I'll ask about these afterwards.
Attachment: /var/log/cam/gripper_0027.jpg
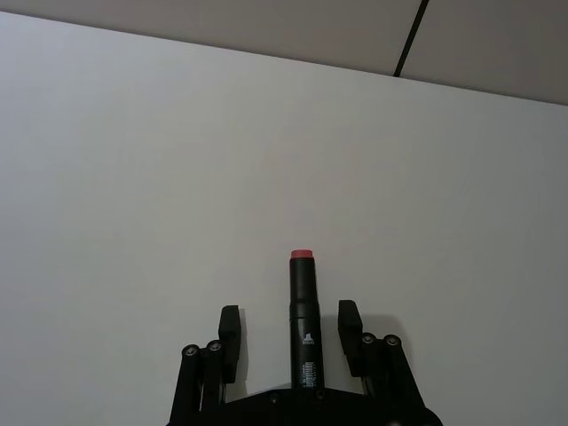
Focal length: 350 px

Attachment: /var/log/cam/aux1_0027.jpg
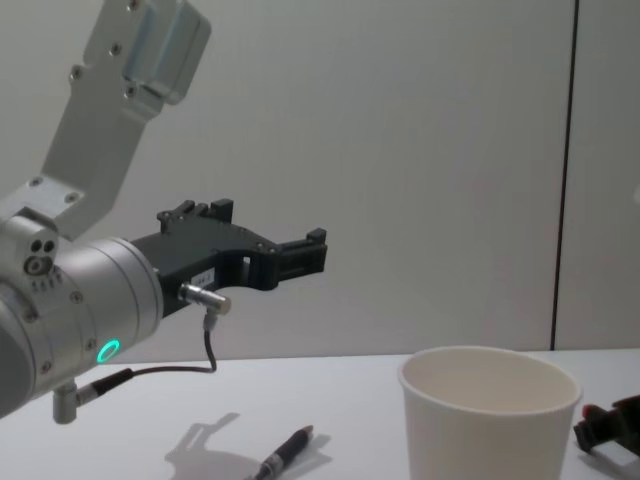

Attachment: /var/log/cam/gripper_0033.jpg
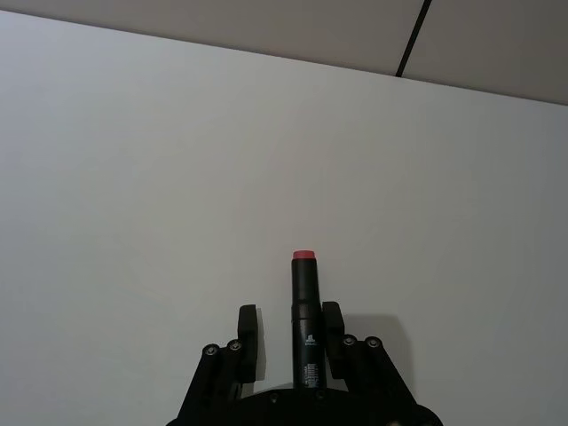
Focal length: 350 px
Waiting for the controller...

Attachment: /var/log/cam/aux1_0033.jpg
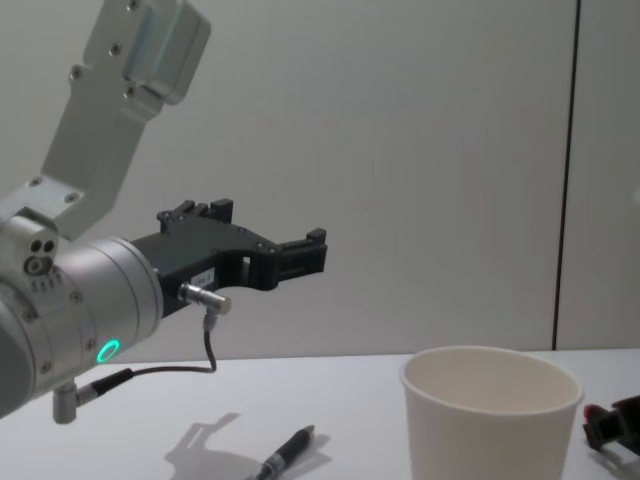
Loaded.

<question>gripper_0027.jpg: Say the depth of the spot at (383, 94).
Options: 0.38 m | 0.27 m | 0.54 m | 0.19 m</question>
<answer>0.27 m</answer>
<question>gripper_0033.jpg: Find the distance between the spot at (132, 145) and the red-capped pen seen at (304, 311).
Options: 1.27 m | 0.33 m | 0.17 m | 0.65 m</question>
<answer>0.17 m</answer>
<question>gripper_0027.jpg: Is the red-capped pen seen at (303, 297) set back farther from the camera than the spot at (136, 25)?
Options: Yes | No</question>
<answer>No</answer>
